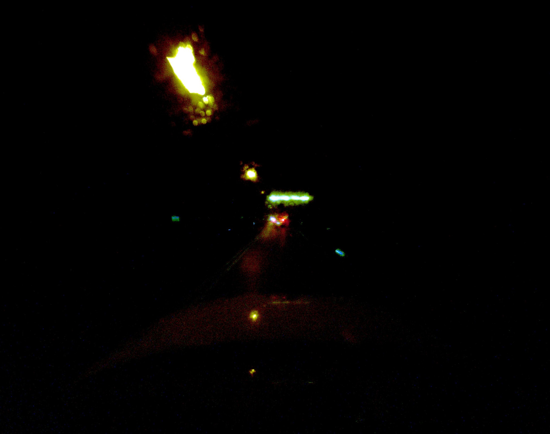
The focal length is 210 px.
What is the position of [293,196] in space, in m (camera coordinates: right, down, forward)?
(2.66, -3.48, 38.10)

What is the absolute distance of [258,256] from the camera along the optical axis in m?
8.02

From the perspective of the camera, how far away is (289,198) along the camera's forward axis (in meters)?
38.1

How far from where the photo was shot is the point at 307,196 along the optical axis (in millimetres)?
38008

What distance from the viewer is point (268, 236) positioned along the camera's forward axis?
1498 inches

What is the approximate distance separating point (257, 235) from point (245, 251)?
7457mm

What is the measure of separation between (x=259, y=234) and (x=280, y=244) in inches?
779

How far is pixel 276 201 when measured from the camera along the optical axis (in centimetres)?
3814

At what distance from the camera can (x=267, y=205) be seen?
38082 mm

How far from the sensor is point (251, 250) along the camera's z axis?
977 cm

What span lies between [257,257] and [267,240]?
1184 inches

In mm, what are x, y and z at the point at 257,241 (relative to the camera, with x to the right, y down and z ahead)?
(-1363, 1614, 13289)

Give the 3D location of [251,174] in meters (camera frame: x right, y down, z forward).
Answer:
(-2.19, -3.23, 16.46)

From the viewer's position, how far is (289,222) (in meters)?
38.1

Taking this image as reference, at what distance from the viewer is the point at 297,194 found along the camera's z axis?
125ft
